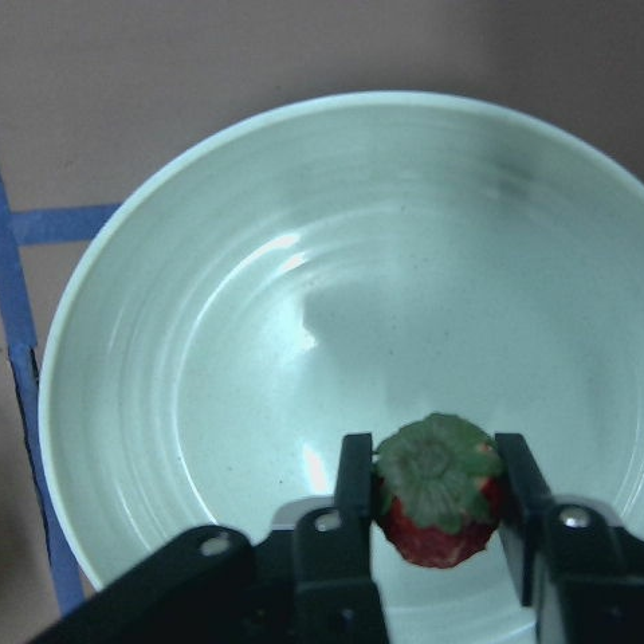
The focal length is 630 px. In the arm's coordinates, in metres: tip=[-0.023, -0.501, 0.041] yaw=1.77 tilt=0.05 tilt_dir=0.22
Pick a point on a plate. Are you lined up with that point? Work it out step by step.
Plate: at (372, 260)
Where the gripper would land: (435, 472)
Offset right in the image ≈ -0.017 m
Offset up in the image ≈ 0.049 m
Image right, in the arm's axes = (cos(yaw), sin(yaw)) = (cos(1.77), sin(1.77)) = (-0.198, 0.980)
Image up, in the arm's axes = (-sin(yaw), cos(yaw)) = (-0.980, -0.198)
Move = offset right * image right + offset up * image up = -0.017 * (-0.198, 0.980) + 0.049 * (-0.980, -0.198) = (-0.045, -0.026) m
Goal = tip + move = (-0.023, -0.501) + (-0.045, -0.026) = (-0.068, -0.527) m
Length of the move = sqrt((-0.045)^2 + (-0.026)^2) = 0.052 m
Lined up (within 0.02 m)? 0.052 >= 0.02, so no
